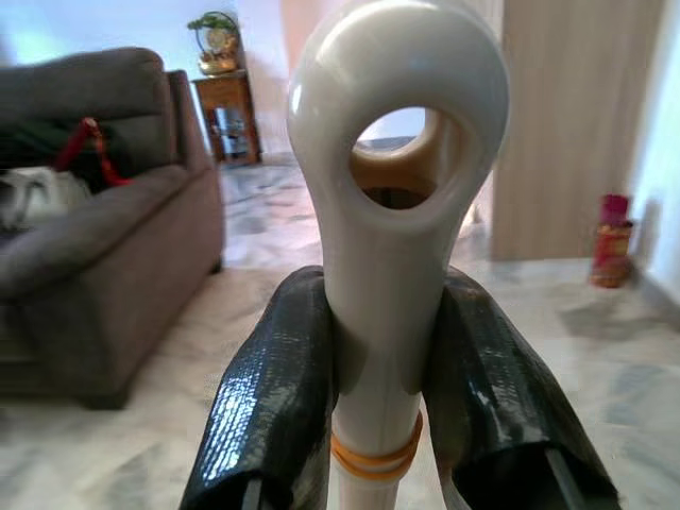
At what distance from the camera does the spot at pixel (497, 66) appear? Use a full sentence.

The camera's distance to the spot at pixel (497, 66) comes out to 2.4 in.

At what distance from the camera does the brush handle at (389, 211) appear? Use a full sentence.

The camera's distance to the brush handle at (389, 211) comes out to 2.5 in.

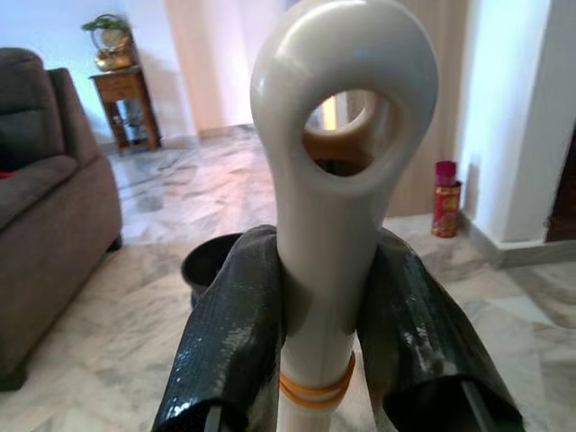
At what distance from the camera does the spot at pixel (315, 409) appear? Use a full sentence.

The camera's distance to the spot at pixel (315, 409) comes out to 4.2 in.

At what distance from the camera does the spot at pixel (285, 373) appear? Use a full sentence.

The camera's distance to the spot at pixel (285, 373) comes out to 3.9 in.

